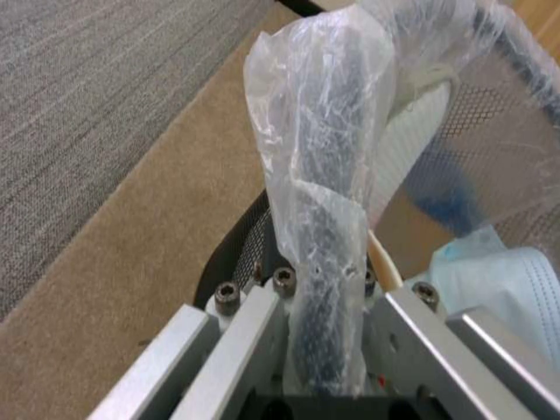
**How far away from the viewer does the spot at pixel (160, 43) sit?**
The distance from the camera to the spot at pixel (160, 43) is 26.1 inches.

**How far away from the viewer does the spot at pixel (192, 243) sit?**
The distance from the camera to the spot at pixel (192, 243) is 17.7 inches.

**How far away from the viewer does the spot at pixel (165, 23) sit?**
The distance from the camera to the spot at pixel (165, 23) is 27.8 inches.

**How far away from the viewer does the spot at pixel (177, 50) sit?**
The distance from the camera to the spot at pixel (177, 50) is 26.3 inches.

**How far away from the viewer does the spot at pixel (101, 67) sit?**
The distance from the camera to the spot at pixel (101, 67) is 22.3 inches.

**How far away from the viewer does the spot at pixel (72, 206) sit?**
The distance from the camera to the spot at pixel (72, 206) is 16.4 inches.

